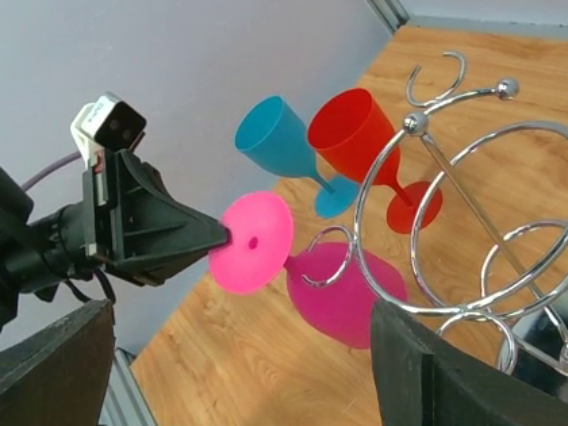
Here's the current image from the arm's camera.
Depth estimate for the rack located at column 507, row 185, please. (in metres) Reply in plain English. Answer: Measured from the camera, the rack located at column 507, row 185 is 0.641 meters away.
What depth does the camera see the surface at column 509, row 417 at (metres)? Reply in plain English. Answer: The surface at column 509, row 417 has a depth from the camera of 0.074 meters.
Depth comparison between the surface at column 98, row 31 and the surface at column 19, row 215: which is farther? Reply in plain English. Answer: As for the surface at column 98, row 31 and the surface at column 19, row 215, the farther away is the surface at column 98, row 31.
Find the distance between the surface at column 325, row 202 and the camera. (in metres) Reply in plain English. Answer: The surface at column 325, row 202 sits 0.824 meters from the camera.
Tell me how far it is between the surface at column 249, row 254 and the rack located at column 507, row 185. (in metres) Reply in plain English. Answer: The 3D distance between the surface at column 249, row 254 and the rack located at column 507, row 185 comes to 0.363 meters.
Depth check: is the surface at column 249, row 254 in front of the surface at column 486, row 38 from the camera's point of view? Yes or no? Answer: yes
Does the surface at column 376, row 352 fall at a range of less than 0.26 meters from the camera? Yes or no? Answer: yes
